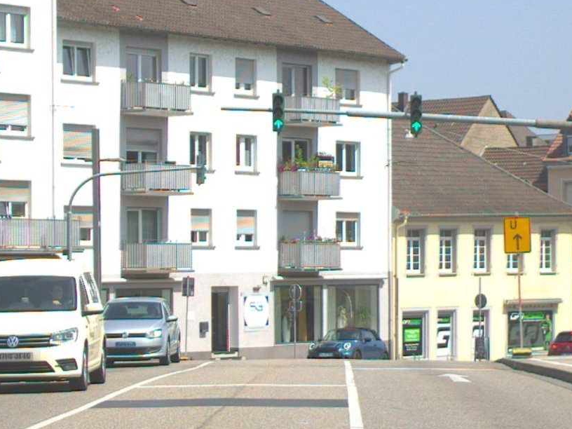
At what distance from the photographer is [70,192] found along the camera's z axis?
7976 centimetres

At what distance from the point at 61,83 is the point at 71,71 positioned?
2.10 ft

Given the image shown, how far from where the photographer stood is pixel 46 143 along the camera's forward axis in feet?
259

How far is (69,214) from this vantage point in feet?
262

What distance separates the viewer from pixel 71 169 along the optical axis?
79796 millimetres

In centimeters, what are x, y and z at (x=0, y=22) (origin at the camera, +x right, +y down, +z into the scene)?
(-917, -615, 7715)

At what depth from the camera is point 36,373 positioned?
31424 mm

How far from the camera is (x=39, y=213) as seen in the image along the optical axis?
78828 millimetres

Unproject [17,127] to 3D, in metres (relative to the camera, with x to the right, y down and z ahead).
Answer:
(-8.53, -2.72, 76.14)

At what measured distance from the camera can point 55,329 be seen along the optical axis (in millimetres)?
31545

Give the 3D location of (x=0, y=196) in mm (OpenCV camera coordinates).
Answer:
(-9174, -569, 77026)

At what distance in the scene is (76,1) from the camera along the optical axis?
262 ft

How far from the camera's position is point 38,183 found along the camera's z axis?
78.8 meters
